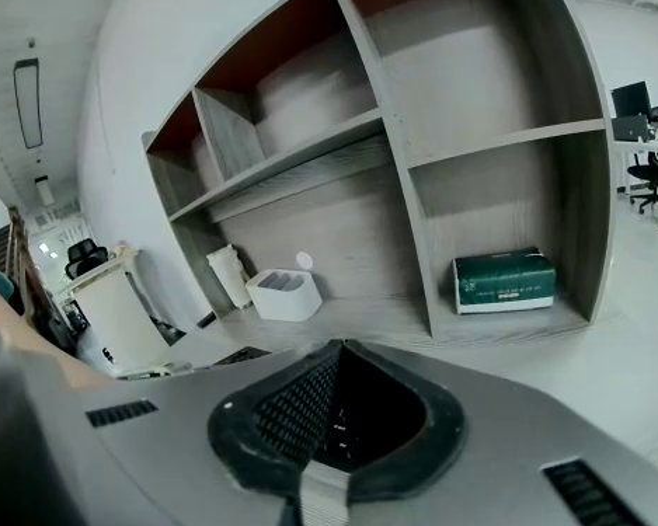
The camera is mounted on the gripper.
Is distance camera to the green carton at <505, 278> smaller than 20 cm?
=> No
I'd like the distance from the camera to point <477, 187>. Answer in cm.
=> About 28.4 cm
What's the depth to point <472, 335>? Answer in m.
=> About 0.286 m
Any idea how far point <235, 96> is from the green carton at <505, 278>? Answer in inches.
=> About 24.2 in
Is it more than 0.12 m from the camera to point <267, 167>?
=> Yes
